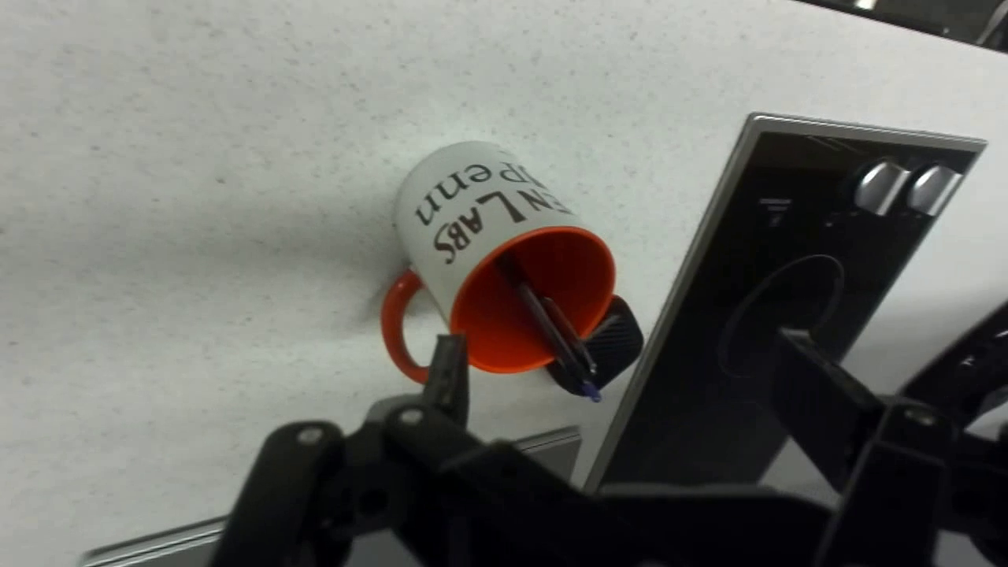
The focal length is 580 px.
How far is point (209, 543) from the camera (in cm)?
38.4
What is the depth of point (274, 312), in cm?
32.4
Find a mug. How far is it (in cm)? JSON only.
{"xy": [477, 213], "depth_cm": 25.6}
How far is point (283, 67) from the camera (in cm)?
25.5
